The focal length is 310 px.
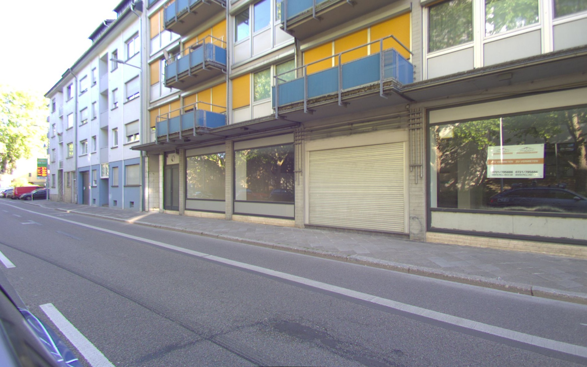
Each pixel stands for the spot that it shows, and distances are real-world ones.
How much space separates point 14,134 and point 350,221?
297 ft

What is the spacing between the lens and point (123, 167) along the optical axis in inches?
830

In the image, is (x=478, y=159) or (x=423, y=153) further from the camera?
(x=478, y=159)

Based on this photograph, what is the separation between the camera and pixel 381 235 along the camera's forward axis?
8607 mm

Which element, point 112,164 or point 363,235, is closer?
point 363,235

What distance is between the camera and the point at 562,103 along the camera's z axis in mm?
6124

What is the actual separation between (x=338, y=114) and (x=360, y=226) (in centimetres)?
337

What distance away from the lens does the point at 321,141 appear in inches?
396

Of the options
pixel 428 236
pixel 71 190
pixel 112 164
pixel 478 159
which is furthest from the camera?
pixel 71 190

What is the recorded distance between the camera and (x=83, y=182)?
1117 inches

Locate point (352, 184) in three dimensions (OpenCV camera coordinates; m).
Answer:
(1.93, 0.07, 9.26)

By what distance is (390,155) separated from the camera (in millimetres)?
8484

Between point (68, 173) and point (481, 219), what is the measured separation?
1411 inches

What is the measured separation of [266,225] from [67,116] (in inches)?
1216

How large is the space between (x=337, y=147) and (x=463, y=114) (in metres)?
3.53

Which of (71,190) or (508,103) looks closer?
(508,103)

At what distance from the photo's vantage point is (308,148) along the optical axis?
34.2ft

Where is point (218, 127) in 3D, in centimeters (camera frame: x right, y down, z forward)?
(-300, -227, 1290)

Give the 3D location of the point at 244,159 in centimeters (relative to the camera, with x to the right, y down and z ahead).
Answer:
(-197, -98, 1360)

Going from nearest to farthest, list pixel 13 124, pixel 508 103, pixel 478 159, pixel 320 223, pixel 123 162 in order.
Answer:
pixel 508 103, pixel 320 223, pixel 478 159, pixel 123 162, pixel 13 124

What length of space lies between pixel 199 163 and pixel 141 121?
534 centimetres

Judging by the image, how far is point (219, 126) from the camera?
1298 centimetres

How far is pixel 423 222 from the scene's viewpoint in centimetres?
777
